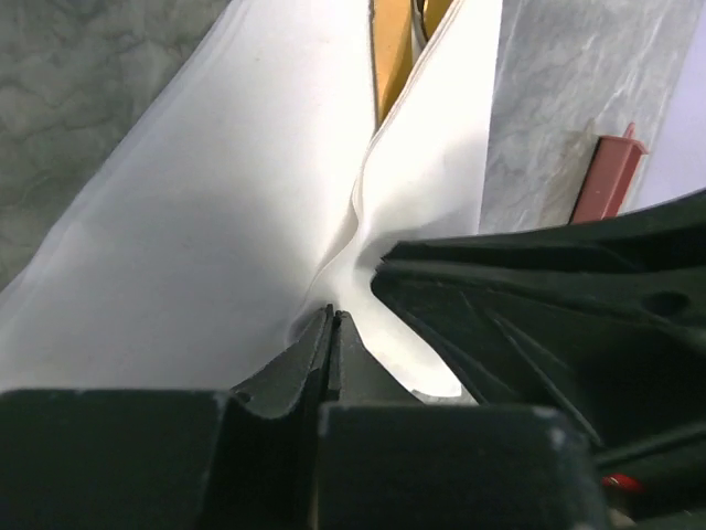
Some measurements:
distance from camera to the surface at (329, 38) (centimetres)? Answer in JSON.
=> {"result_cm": 11.4}
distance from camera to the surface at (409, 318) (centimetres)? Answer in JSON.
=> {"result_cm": 13.7}
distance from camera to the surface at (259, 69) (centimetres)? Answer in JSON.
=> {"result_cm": 10.3}
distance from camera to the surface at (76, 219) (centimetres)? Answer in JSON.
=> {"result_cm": 8.6}
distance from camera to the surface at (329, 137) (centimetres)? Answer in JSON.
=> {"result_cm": 12.4}
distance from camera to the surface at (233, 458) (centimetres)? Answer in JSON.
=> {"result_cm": 4.0}
